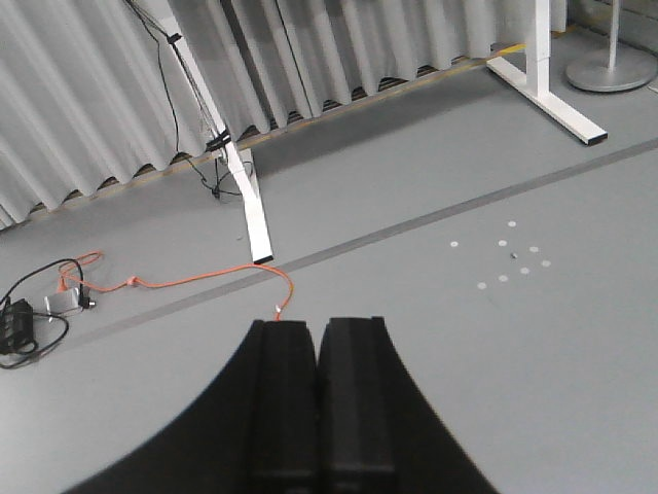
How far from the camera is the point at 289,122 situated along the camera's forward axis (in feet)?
6.95

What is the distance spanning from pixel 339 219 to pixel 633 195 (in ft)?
2.63

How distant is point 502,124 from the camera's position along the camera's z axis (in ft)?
5.69

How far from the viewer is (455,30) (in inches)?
80.35

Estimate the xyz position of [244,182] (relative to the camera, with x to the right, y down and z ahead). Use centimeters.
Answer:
(-24.7, -14.6, 171.6)

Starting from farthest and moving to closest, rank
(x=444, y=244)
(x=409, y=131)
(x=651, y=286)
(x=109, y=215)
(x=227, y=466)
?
1. (x=109, y=215)
2. (x=409, y=131)
3. (x=444, y=244)
4. (x=651, y=286)
5. (x=227, y=466)

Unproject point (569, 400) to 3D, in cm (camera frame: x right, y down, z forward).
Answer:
(48.6, 33.7, 98.4)

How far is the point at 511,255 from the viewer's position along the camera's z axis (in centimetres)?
129.3

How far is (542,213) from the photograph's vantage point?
4.501 ft

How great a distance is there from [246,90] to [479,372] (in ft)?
4.53

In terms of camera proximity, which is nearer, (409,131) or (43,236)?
(409,131)

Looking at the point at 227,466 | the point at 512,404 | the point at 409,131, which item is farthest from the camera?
the point at 409,131

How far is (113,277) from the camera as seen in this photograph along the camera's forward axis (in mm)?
1707

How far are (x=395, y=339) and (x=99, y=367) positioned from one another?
824 mm

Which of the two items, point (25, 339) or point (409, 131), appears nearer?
point (25, 339)

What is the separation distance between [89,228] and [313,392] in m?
2.07

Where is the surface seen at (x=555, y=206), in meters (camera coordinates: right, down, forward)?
(0.646, -0.053, 1.378)

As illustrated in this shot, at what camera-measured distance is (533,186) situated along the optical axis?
4.789ft

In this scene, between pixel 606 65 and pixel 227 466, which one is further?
pixel 606 65

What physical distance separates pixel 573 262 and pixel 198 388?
3.132 ft

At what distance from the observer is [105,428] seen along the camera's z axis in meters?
1.25

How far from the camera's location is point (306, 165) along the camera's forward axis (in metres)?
1.89

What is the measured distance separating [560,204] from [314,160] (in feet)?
2.86
